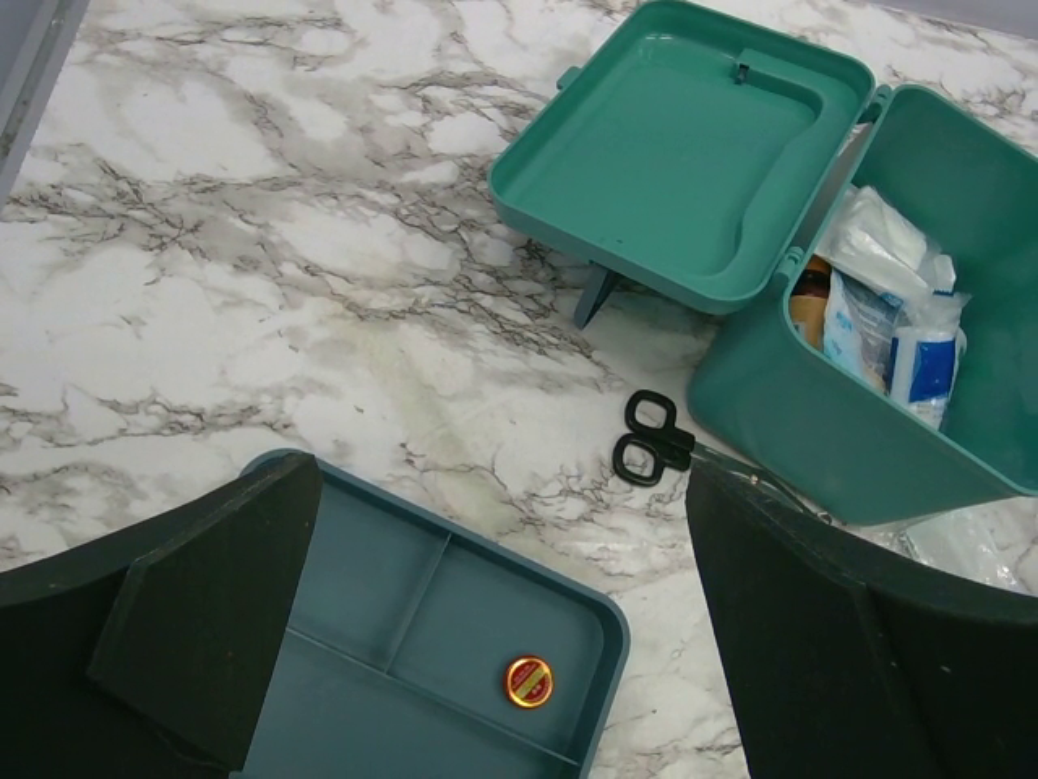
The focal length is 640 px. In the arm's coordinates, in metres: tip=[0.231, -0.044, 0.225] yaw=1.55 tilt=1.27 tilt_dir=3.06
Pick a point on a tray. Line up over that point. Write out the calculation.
Tray: at (412, 617)
Spot straight below the gripper: (436, 580)
Error right in the image ≈ -0.012 m
Error up in the image ≈ -0.019 m
Image right, in the arm's axes = (cos(yaw), sin(yaw)) = (cos(1.55), sin(1.55)) = (0.021, 1.000)
Image up, in the arm's axes = (-sin(yaw), cos(yaw)) = (-1.000, 0.021)
Move = error right × image right + error up × image up = -0.012 × (0.021, 1.000) + (-0.019) × (-1.000, 0.021) = (0.019, -0.012) m
New position = tip + move = (0.231, -0.044) + (0.019, -0.012) = (0.250, -0.056) m
Distance to move = √(0.019² + (-0.012)²) = 0.022 m
Lined up before moving (within 0.02 m)? 0.022 ≥ 0.02, so no
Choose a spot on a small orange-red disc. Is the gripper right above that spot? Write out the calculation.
Small orange-red disc: at (527, 680)
Spot straight below the gripper: (436, 580)
Error right in the image ≈ 0.049 m
Error up in the image ≈ -0.050 m
Image right, in the arm's axes = (cos(yaw), sin(yaw)) = (cos(1.55), sin(1.55)) = (0.021, 1.000)
Image up, in the arm's axes = (-sin(yaw), cos(yaw)) = (-1.000, 0.021)
Move = error right × image right + error up × image up = 0.049 × (0.021, 1.000) + (-0.050) × (-1.000, 0.021) = (0.051, 0.048) m
New position = tip + move = (0.231, -0.044) + (0.051, 0.048) = (0.282, 0.004) m
Distance to move = √(0.051² + 0.048²) = 0.070 m
Lined up (within 0.02 m)? 0.070 ≥ 0.02, so no
